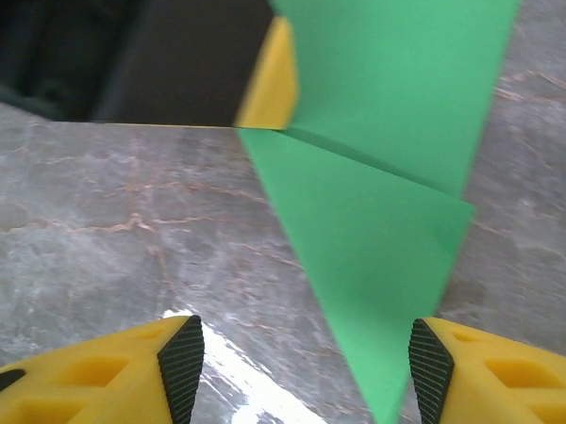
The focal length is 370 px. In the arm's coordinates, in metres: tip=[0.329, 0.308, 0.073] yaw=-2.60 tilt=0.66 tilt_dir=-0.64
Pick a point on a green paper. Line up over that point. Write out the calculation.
Green paper: at (375, 237)
Where the gripper would land: (345, 305)
Offset right in the image ≈ 0.012 m
Offset up in the image ≈ 0.026 m
Image right, in the arm's axes = (cos(yaw), sin(yaw)) = (cos(-2.60), sin(-2.60)) = (-0.857, -0.516)
Image up, in the arm's axes = (-sin(yaw), cos(yaw)) = (0.516, -0.857)
Move = offset right * image right + offset up * image up = 0.012 * (-0.857, -0.516) + 0.026 * (0.516, -0.857) = (0.003, -0.028) m
Goal = tip + move = (0.329, 0.308) + (0.003, -0.028) = (0.332, 0.280) m
Length of the move = sqrt(0.003^2 + (-0.028)^2) = 0.028 m
Already lined up (within 0.02 m)? 0.028 >= 0.02, so no
